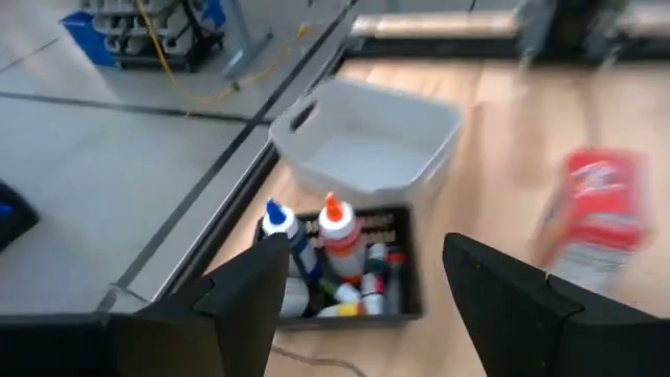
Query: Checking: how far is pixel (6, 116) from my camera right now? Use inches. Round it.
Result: 109 in
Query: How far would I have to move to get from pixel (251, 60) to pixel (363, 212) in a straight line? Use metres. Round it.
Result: 2.71 m
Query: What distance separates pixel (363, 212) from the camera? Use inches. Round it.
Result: 13 in
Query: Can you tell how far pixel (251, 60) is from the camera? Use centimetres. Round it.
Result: 271 cm
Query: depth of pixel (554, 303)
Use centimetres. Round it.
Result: 6 cm
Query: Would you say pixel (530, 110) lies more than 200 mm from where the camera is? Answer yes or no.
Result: Yes
